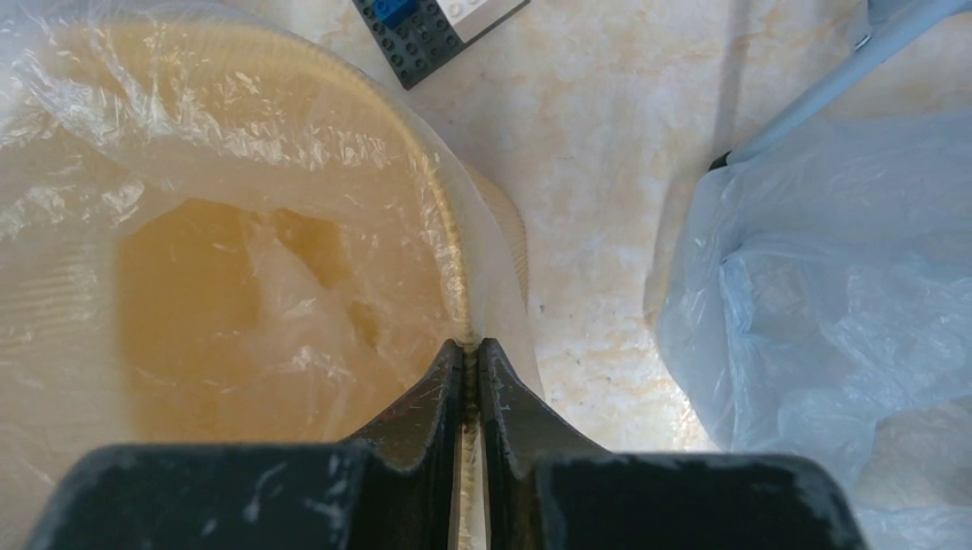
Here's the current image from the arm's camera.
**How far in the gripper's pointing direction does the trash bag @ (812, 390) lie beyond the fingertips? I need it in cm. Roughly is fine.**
About 6 centimetres along the axis.

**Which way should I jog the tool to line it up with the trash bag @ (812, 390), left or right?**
Right, I think.

